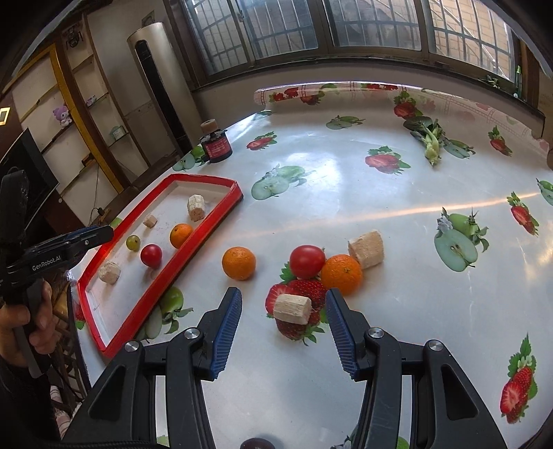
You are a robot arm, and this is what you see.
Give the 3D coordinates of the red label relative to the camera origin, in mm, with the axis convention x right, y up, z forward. [-139, 188, 407]
